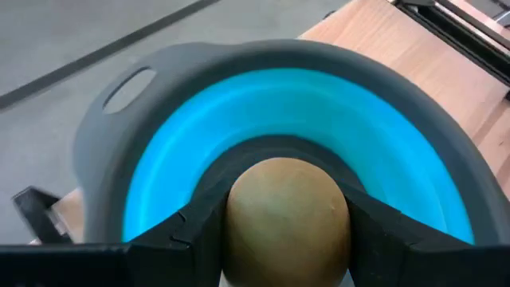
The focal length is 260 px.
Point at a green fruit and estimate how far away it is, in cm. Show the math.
Position in the image: (288, 215)
Edge pixels: (225, 222), (350, 222)
Apparent size = 350 - 225 = 125 px
Real size: about 4.0 cm
Depth = focal length * real size / apparent size = 260 * 4.0 / 125 = 8.3 cm
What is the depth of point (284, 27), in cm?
162.2
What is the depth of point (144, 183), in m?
0.134
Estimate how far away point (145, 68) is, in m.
0.141
